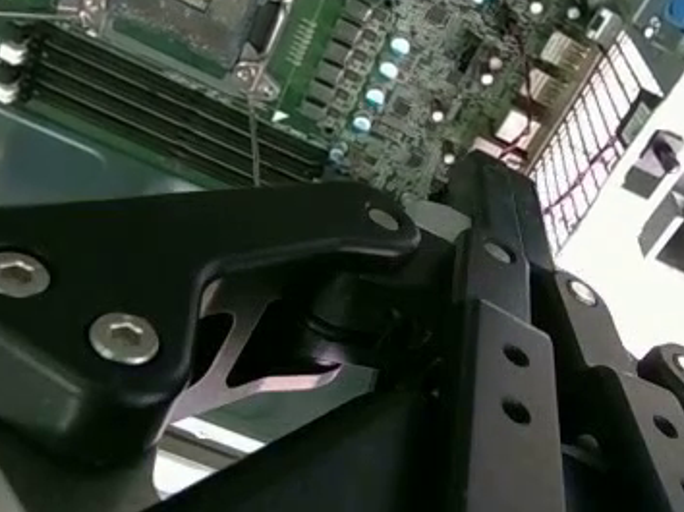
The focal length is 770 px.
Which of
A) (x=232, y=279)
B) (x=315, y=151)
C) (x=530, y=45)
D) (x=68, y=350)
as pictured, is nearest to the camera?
(x=68, y=350)

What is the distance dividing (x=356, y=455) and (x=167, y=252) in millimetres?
32

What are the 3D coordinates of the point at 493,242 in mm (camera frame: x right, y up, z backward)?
(25, 2, -125)

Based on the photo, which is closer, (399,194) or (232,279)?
(232,279)

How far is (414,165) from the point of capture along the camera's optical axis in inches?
14.52

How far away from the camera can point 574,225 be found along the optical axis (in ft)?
0.691

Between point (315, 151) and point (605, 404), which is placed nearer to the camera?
point (605, 404)

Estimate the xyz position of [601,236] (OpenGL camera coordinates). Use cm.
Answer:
(7.2, 0.5, -20.7)

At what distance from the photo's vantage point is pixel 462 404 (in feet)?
0.269

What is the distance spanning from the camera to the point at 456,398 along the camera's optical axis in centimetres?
8.4

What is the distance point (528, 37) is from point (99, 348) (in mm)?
289

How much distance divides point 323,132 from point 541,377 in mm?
286

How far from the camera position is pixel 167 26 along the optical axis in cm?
34.7

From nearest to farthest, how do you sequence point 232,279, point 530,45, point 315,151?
1. point 232,279
2. point 530,45
3. point 315,151

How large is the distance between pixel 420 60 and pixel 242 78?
0.266ft

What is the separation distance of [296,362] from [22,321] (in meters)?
0.045

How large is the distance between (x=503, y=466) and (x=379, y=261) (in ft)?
0.138

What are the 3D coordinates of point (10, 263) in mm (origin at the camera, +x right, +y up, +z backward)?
(-33, -1, -82)

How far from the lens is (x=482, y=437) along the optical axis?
78 millimetres

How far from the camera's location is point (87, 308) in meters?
0.080

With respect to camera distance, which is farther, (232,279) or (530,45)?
(530,45)

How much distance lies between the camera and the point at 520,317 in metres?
0.106

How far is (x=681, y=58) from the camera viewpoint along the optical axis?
0.643 feet
